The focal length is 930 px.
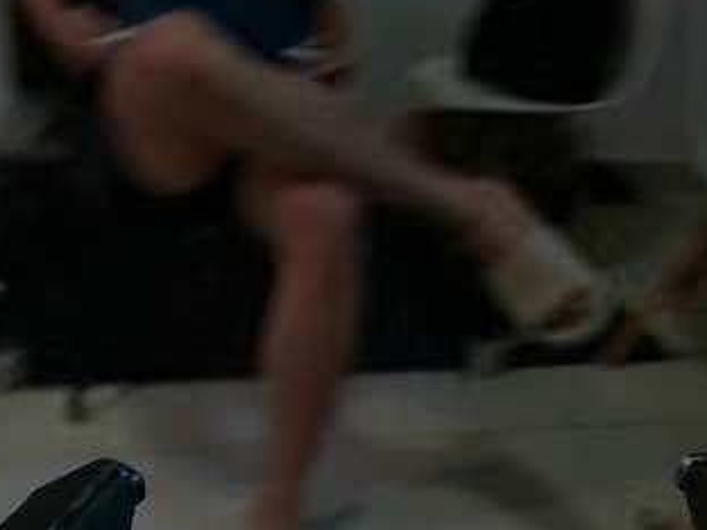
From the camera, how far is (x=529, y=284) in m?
1.062

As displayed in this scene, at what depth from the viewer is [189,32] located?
38.60 inches

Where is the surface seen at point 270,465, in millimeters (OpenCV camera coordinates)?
(-100, 244, 1102)

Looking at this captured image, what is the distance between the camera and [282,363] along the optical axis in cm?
106.1

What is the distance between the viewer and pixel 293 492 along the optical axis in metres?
1.100

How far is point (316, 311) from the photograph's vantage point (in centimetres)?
103.9

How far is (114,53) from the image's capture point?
3.696ft

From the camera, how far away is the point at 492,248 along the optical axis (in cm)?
108.1

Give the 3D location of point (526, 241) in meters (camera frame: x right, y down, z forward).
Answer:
(0.200, -0.027, 1.067)

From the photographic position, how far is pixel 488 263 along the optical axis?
3.593 ft

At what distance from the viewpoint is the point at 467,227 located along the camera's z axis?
108.7 cm
